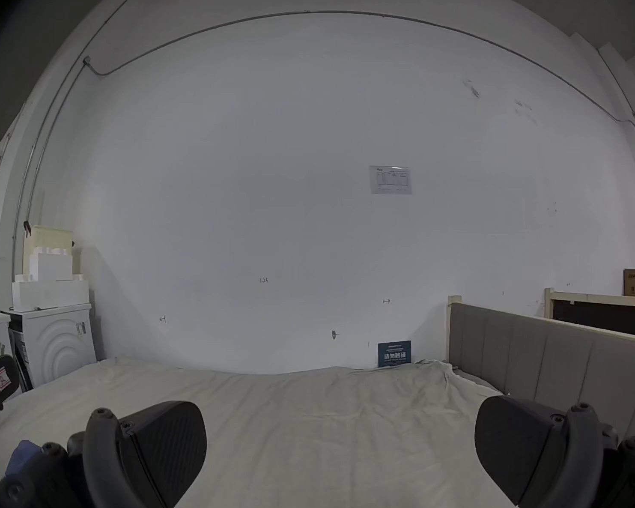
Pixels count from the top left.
Query: Depth estimate for the spot at (414, 273), please. [centimeters] Reply in plain English.
Result: 116.3 centimeters from the camera.
Query: Report the depth value at the spot at (505, 240). [centimeters] Reply in plain English.
Result: Its depth is about 115.5 centimeters.
Query: The spot at (500, 252) or the spot at (474, 385): which one is nearer the camera? Reply in plain English.
Result: Pretty sure it's the spot at (474, 385).
Query: How far would I have to move to get from the spot at (309, 106) to the spot at (500, 252) in a straight line in centimeters? Reply in plain English.
Result: About 141.5 centimeters, straight-line.
Query: Report the depth value at the spot at (365, 71). [centimeters] Reply in plain English.
Result: The spot at (365, 71) sits about 130.5 centimeters away.
Query: Work out how far the spot at (309, 106) is from the camera's viewpoint. [centimeters] Reply in plain English.
Result: Close to 128.4 centimeters.
Query: Is the spot at (384, 303) less than 300 centimeters away from where the picture was taken?
Result: yes
Query: In three-dimensional space, how far apart are the spot at (474, 385) and the spot at (414, 273) in centimeters? Reply in plain English.
Result: Approximately 63.3 centimeters.
